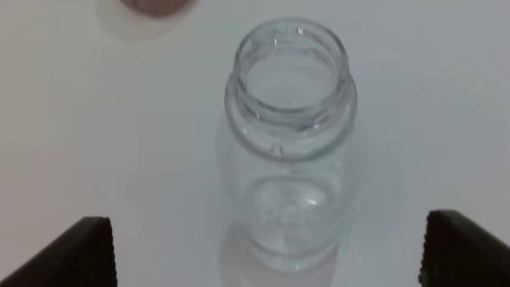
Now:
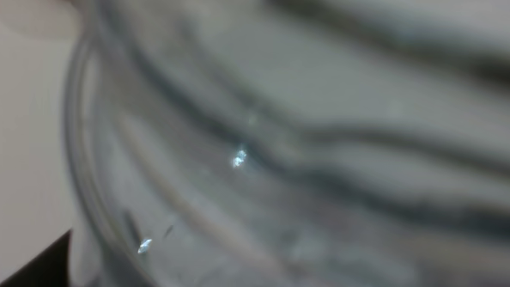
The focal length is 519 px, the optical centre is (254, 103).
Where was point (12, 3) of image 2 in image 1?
[108, 34]
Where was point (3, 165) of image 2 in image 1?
[128, 130]
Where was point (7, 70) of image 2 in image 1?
[116, 77]
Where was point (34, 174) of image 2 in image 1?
[146, 133]
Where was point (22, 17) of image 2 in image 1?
[116, 42]
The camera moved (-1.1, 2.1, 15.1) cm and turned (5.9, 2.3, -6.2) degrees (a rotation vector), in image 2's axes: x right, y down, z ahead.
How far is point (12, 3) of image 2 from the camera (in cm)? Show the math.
Match in image 1: (108, 34)
Lens distortion: small
Corrected for the turn = (108, 34) rotated by (-5.9, -2.3, 6.2) degrees = (92, 71)
Parallax in x = 92 - 12 = 80 px
Pixels from centre = 92 - 254 = -162 px
Depth = (focal length * move right - pixels from centre * move ahead) / parallax = (519 * (-1.1) - (-162) * 15.1) / 80 = (-570.9 - (-2446.2)) / 80 = 1875.3 / 80 = 23.4 cm
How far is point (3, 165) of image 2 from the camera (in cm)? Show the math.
Match in image 1: (128, 130)
Lens distortion: small
Corrected for the turn = (128, 130) rotated by (-5.9, -2.3, 6.2) degrees = (99, 169)
Parallax in x = 99 - 3 = 96 px
Pixels from centre = 99 - 254 = -155 px
Depth = (focal length * move right - pixels from centre * move ahead) / parallax = (519 * (-1.1) - (-155) * 15.1) / 96 = (-570.9 - (-2340.5)) / 96 = 1769.6 / 96 = 18.4 cm
